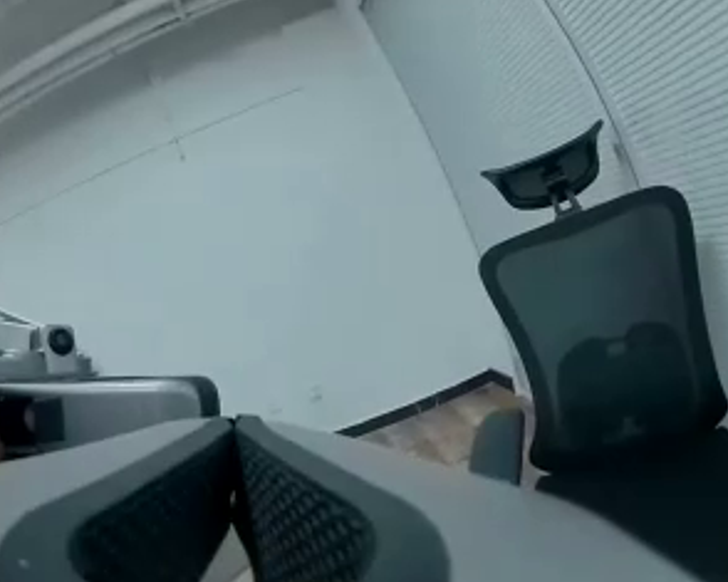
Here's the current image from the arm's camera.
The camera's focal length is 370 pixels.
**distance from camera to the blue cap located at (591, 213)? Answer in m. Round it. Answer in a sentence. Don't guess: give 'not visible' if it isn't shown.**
not visible

**how far is it the wall located at (172, 206) to the spot at (65, 68)
Answer in m. Round it. Tell me briefly. Don't guess: give 'not visible' if it isn't shown.**
Approximately 1.1 m.

